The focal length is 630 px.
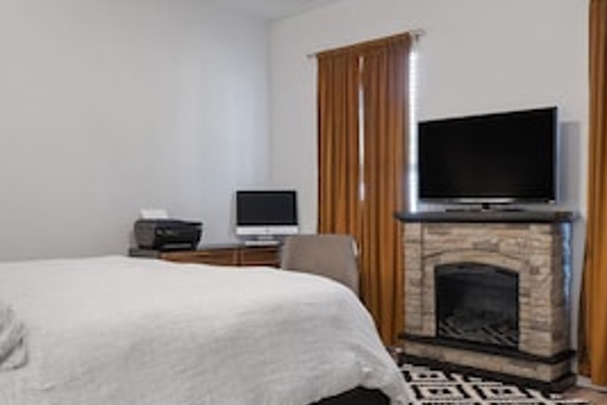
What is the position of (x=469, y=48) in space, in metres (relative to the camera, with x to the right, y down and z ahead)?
(1.15, -1.07, 4.46)

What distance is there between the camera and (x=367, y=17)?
5075 millimetres

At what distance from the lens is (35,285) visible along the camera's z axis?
2571 mm

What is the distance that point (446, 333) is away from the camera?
4280mm

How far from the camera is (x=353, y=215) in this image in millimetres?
5051

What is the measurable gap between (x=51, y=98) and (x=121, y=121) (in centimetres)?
55

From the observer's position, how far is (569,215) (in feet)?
12.7

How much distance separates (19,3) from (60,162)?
3.51 feet

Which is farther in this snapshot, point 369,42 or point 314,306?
point 369,42

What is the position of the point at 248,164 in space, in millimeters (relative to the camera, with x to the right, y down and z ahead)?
(-493, -328, 5574)

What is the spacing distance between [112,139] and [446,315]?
2697 mm

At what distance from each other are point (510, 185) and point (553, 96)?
2.04ft

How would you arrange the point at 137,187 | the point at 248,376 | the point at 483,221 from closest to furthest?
the point at 248,376 < the point at 483,221 < the point at 137,187

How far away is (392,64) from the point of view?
483 cm

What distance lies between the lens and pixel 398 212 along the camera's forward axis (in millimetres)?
4515

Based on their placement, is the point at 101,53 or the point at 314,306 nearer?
the point at 314,306

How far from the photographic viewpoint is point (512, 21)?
426 cm

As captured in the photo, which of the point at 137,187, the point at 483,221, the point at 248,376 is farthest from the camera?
the point at 137,187

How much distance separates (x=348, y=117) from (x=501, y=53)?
4.23ft

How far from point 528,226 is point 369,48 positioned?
76.3 inches

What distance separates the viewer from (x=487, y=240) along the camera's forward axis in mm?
4015

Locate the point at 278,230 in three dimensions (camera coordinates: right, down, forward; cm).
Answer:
(-22, 25, 531)
